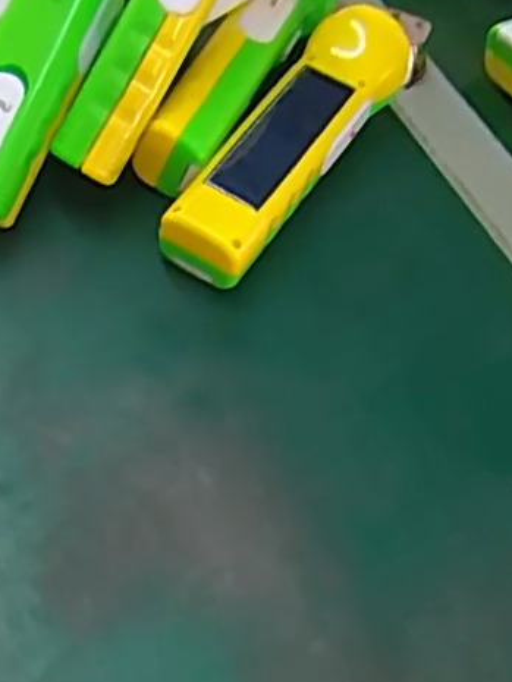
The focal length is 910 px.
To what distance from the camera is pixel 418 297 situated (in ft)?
1.387

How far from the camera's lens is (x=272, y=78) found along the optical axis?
0.445 meters

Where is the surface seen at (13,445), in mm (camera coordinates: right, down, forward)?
(-95, 41, 346)

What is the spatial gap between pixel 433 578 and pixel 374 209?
0.180 m

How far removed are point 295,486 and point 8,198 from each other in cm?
17.2

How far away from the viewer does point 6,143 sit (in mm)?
382

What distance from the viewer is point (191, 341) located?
15.48 inches

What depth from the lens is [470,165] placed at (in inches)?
19.35

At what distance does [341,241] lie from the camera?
0.432 m

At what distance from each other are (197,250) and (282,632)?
0.162m

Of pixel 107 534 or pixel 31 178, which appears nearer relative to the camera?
pixel 107 534

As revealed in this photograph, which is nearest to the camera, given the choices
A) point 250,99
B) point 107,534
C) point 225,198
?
point 107,534

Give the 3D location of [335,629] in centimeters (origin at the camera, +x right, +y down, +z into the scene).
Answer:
(2.8, 10.4, 33.0)

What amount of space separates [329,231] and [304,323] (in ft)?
0.176

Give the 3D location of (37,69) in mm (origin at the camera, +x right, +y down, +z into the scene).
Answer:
(-95, -119, 390)

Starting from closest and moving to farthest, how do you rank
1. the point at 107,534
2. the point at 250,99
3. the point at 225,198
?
the point at 107,534
the point at 225,198
the point at 250,99

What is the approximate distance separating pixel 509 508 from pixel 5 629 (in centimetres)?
20.1

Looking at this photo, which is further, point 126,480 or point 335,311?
point 335,311

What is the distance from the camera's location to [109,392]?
370mm

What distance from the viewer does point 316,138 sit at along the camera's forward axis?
418 mm

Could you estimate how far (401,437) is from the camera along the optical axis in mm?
383

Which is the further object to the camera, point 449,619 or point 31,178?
point 31,178

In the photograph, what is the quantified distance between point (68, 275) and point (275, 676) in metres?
0.190
